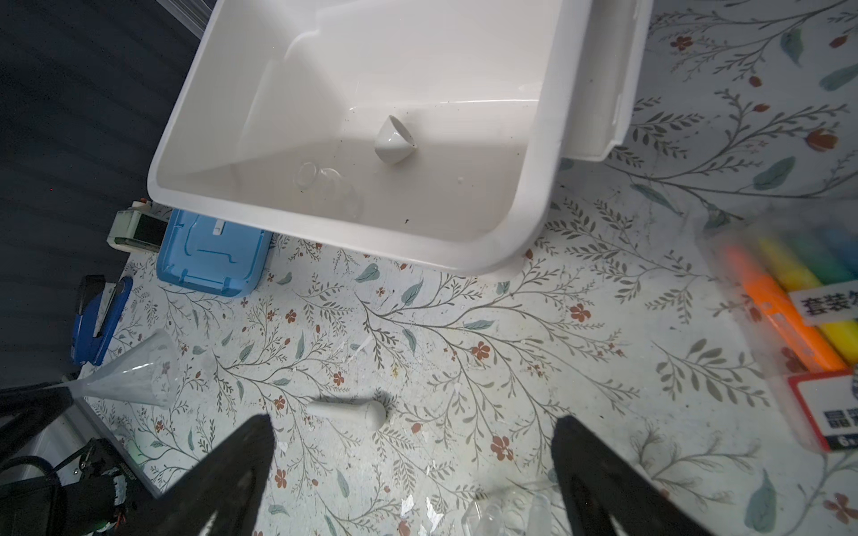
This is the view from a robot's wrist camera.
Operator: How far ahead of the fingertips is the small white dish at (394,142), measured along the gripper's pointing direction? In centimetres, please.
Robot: 29.3 centimetres.
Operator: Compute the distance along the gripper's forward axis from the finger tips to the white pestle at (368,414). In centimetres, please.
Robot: 13.4 centimetres.
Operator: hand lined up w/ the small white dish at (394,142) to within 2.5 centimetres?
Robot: No.
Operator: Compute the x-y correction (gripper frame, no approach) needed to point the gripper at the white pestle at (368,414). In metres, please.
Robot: 0.041 metres to the left, then 0.165 metres down.
